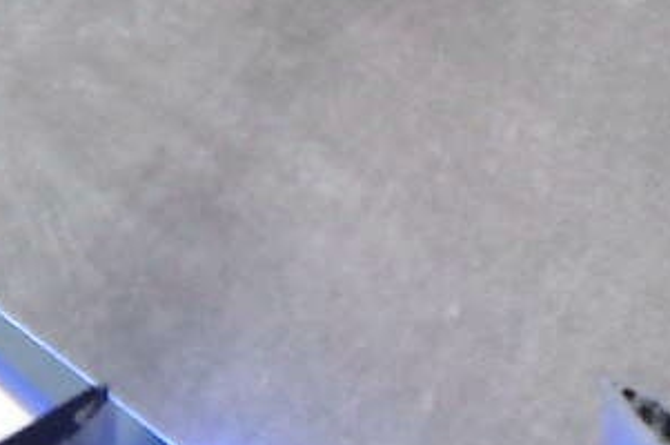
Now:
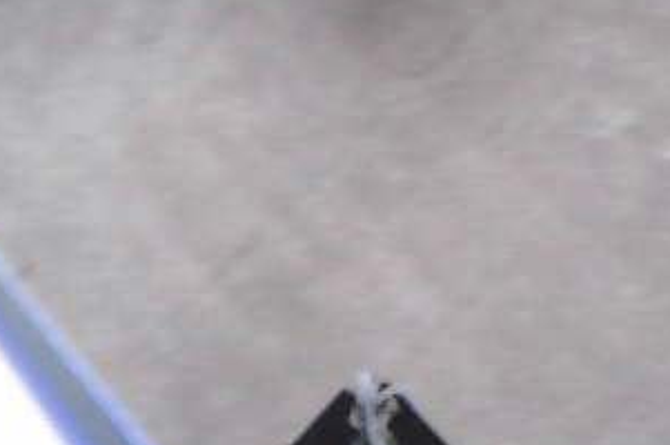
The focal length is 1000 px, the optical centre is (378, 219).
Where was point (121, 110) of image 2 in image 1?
out of view
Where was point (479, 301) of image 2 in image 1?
[394, 171]
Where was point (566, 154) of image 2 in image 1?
[452, 5]
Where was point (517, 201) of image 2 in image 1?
[412, 63]
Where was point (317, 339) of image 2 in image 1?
[241, 243]
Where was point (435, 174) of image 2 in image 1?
[325, 53]
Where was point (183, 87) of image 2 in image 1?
[51, 16]
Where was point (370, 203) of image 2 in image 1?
[267, 96]
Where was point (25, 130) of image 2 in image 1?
out of view
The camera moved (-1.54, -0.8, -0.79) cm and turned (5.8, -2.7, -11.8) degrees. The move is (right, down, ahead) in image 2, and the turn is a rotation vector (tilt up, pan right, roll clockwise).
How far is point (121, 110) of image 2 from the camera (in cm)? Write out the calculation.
Same point in image 1: out of view, so can't triangulate
Depth ≈ 45.2 cm
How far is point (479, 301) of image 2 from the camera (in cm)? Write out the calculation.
Same point in image 1: (394, 171)
Lens distortion: small
Without the rotation = (394, 171) rotated by (-5.8, 2.7, 11.8) degrees = (440, 281)
Parallax in x = 440 - 479 = -39 px
Pixels from centre = 440 - 378 = 62 px
Depth = (focal length * move right - pixels from centre * move ahead) / parallax = (1000 * (-1.54) - 62 * (-0.79)) / (-39) = (-1540 - (-48.98)) / (-39) = -1491.02 / (-39) = 38.2 cm
